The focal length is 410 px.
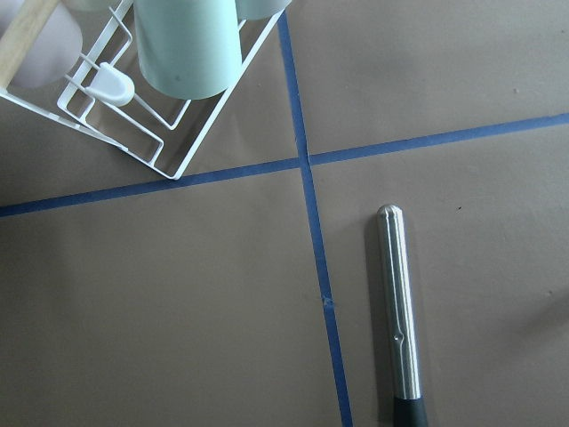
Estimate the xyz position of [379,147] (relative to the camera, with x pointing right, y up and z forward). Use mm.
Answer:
(88, 64, 386)

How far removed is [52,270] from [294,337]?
0.776ft

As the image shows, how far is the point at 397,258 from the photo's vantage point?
0.37 m

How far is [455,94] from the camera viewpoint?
0.39m

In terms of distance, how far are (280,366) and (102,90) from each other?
0.28 meters

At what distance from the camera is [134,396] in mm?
388

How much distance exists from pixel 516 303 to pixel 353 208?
17.5 cm

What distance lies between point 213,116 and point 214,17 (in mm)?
140

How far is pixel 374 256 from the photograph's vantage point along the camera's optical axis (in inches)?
15.17

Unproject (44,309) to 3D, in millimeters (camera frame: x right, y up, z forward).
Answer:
(-227, -88, 390)

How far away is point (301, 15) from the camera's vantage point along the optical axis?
1.270ft

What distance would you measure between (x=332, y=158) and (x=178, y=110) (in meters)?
0.15

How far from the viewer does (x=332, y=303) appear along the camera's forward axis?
0.39 m

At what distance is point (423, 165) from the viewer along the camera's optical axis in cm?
38.5

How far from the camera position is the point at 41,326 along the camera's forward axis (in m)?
0.39

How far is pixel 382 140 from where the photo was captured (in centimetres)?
38.6

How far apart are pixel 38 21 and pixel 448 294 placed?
373mm

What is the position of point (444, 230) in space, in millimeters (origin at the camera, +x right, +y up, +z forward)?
(148, -14, 385)
